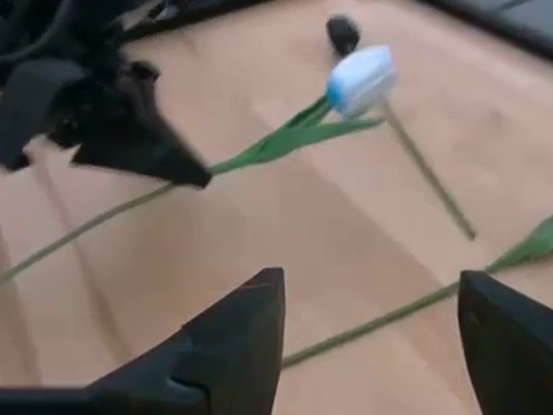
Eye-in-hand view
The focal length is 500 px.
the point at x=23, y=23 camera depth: 29cm
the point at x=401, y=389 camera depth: 27cm
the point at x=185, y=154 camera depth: 32cm
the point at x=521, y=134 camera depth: 42cm
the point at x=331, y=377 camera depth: 28cm
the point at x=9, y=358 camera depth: 32cm
